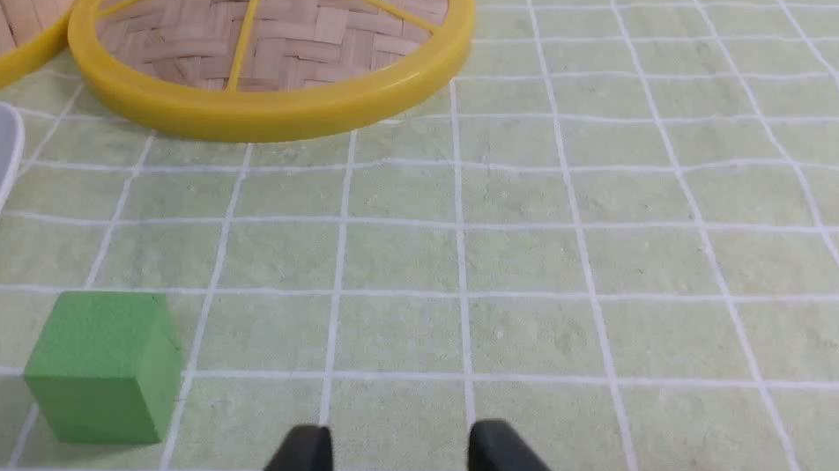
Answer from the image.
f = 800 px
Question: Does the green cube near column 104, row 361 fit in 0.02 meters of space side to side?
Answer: No.

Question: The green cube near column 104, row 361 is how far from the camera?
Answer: 9.3 inches.

